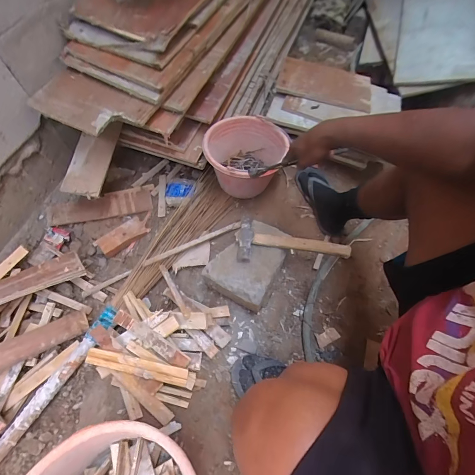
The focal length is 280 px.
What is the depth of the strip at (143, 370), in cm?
62.7
